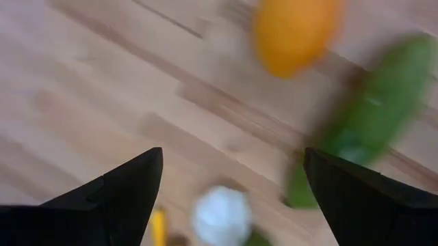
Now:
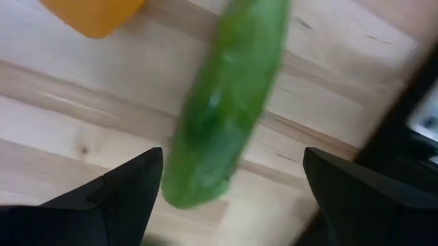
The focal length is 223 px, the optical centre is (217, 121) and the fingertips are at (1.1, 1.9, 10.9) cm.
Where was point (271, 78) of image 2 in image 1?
[405, 122]
